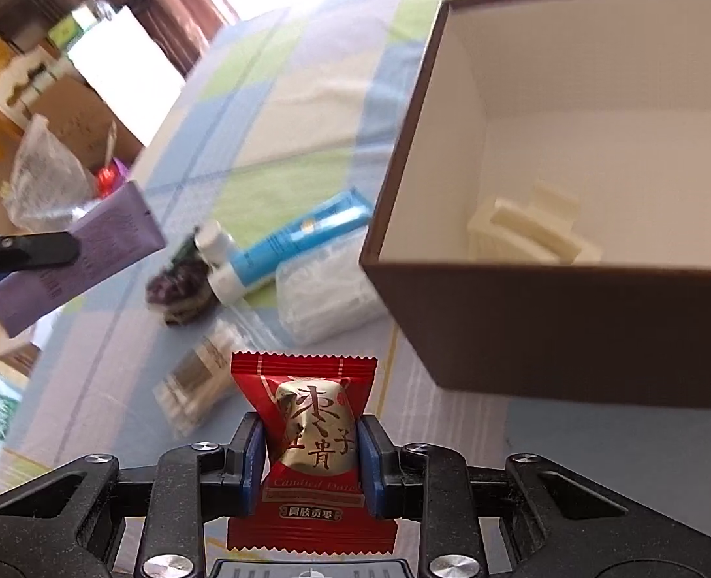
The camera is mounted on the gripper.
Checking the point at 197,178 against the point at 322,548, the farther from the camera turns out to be the point at 197,178.
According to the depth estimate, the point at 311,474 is 113 millimetres from the camera.
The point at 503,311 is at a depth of 185 millimetres.
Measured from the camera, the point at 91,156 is 1194 millimetres away.
